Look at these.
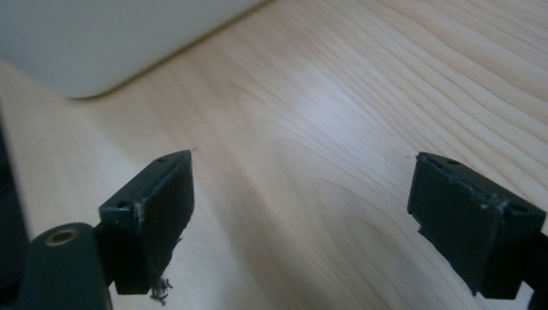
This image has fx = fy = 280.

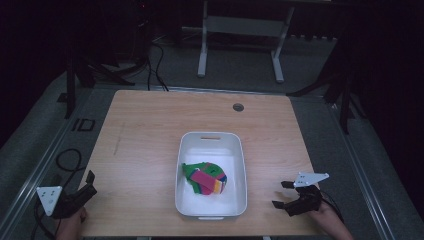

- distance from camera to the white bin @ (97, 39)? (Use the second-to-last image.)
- 143 mm.
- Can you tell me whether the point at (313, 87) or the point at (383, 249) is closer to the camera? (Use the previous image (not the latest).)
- The point at (383, 249).
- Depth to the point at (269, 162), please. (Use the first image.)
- 142 mm.
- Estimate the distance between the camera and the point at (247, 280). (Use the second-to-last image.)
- 119 mm.
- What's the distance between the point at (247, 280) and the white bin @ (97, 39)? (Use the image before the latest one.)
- 140 mm.
